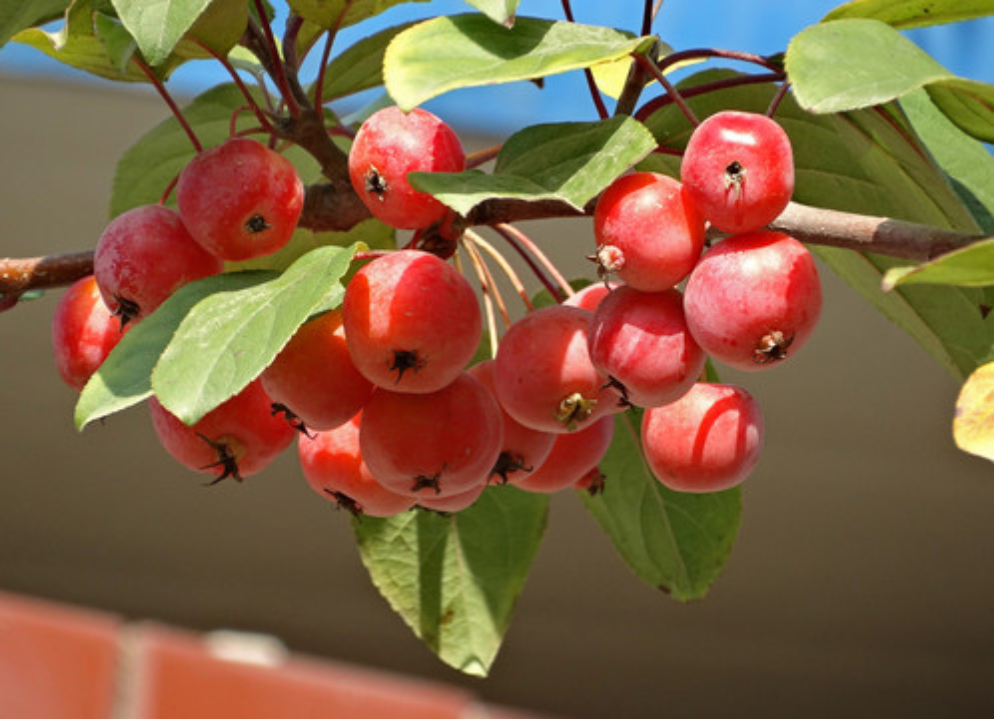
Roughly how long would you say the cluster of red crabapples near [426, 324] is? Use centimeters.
13.2 cm
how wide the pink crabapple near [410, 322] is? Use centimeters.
2.4 cm
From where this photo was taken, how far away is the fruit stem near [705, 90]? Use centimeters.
38.5 cm
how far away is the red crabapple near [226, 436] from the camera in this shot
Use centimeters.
37.7 cm
